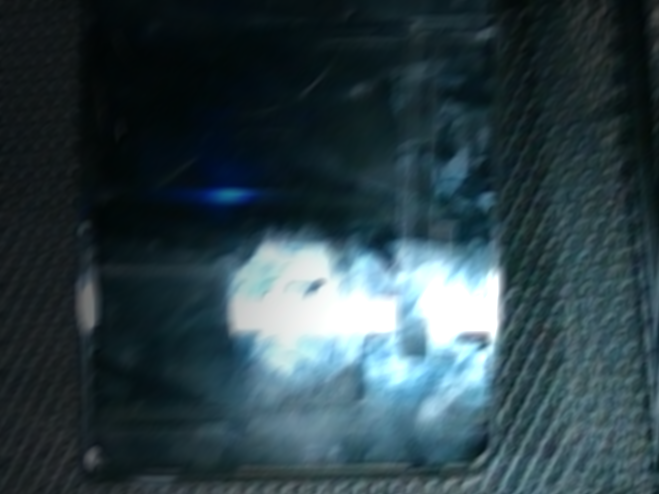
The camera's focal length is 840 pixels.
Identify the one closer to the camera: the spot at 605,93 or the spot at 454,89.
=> The spot at 454,89.
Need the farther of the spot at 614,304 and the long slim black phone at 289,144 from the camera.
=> The spot at 614,304.
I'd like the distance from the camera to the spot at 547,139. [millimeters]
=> 195 mm.
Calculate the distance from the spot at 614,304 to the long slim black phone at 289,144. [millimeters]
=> 76 mm.
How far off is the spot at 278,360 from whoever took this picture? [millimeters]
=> 140 mm.
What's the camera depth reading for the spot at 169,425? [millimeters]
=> 138 mm.
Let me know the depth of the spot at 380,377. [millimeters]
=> 142 mm.
